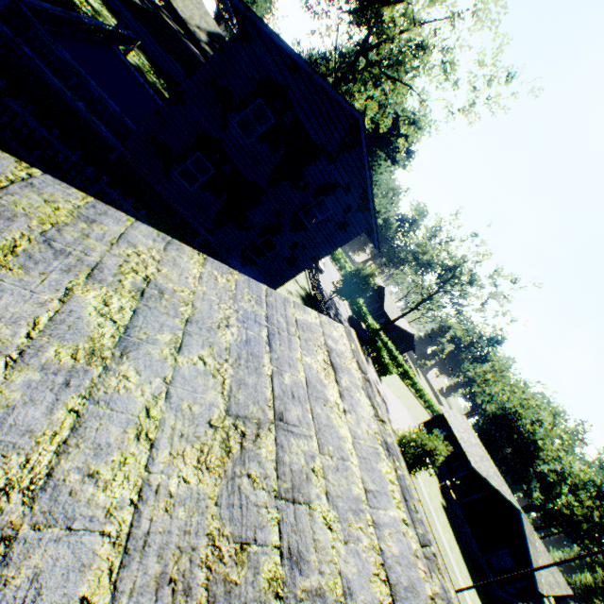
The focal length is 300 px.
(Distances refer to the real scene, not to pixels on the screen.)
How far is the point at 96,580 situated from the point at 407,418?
1867 inches

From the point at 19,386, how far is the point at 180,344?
0.83 metres

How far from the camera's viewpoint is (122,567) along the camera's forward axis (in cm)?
112

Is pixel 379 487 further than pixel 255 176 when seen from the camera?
No

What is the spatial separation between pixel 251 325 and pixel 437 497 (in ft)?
131

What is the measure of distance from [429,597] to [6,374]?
2569 millimetres

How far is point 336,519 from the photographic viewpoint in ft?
5.91

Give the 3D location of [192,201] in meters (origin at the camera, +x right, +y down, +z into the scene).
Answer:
(-5.35, -4.89, 14.70)

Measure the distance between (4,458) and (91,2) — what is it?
116 feet

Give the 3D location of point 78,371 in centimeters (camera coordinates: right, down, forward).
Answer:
(-112, 35, 152)

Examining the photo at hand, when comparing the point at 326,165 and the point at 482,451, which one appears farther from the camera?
the point at 482,451

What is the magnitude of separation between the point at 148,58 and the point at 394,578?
3893cm

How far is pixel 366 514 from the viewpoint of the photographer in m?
1.96

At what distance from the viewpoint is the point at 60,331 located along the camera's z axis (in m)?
1.60

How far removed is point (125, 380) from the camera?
1625mm

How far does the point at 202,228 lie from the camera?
1552 centimetres

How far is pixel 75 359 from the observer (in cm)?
155

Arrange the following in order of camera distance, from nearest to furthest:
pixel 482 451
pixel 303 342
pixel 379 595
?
pixel 379 595, pixel 303 342, pixel 482 451

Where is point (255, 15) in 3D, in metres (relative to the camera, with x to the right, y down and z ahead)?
(-1.64, -10.07, 10.62)

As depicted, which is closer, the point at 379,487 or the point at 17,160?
the point at 379,487

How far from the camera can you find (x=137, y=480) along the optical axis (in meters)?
1.34

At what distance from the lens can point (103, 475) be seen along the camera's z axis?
1.28 metres

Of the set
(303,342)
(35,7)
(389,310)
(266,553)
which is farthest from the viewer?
(389,310)
